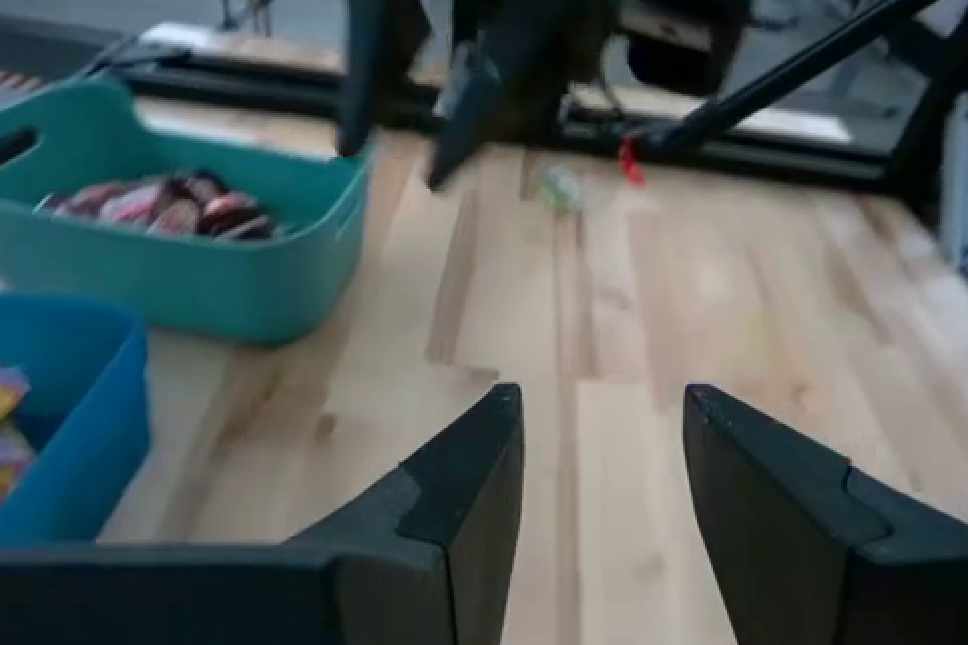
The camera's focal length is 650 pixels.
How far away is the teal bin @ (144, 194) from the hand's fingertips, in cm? Around 35.3 centimetres.
